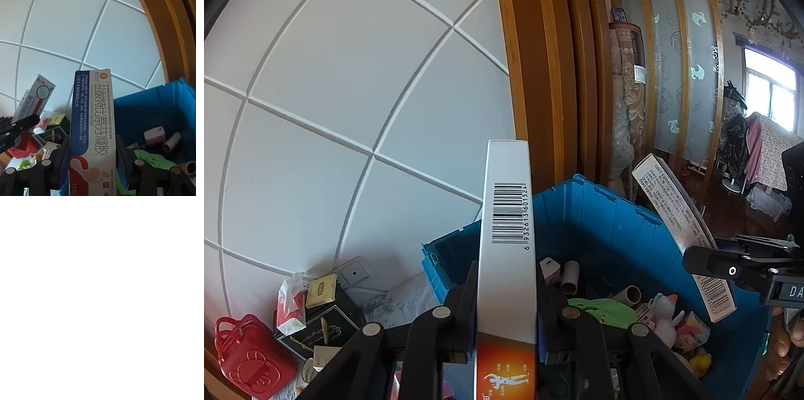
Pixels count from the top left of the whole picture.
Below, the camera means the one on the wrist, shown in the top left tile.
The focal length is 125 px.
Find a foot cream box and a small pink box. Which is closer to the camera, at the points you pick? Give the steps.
Foot cream box: pixel (93, 135), depth ≈ 10.3 cm
Small pink box: pixel (154, 135), depth ≈ 46.9 cm
Compare the depths: 10.3 < 46.9
Closer: foot cream box
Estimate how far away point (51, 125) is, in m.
0.802
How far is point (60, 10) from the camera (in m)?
0.528
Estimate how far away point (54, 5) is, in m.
0.508
